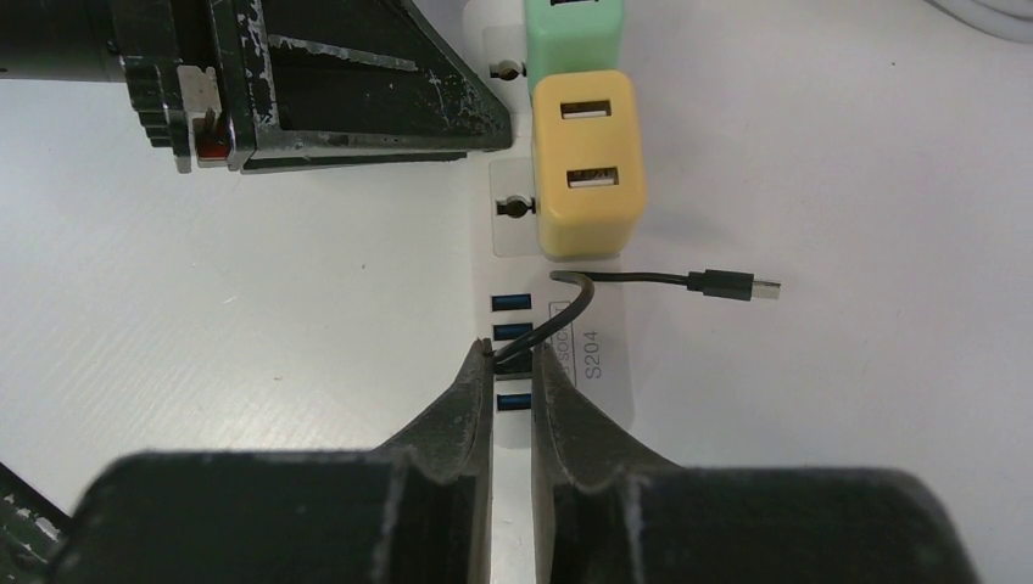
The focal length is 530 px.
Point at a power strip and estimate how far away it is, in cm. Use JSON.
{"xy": [511, 264], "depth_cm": 16.8}
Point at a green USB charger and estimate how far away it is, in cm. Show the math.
Location: (575, 27)
Endpoints: (528, 47), (619, 47)
Apparent size = 619 - 528 = 91 px
Actual size ~ 2.4 cm
Depth = focal length * actual size / apparent size = 530 * 2.4 / 91 = 14.0 cm
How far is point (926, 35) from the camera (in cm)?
20.8
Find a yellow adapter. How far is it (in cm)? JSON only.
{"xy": [590, 175], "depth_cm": 12.6}
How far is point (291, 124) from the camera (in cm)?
12.6
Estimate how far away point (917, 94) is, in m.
0.204
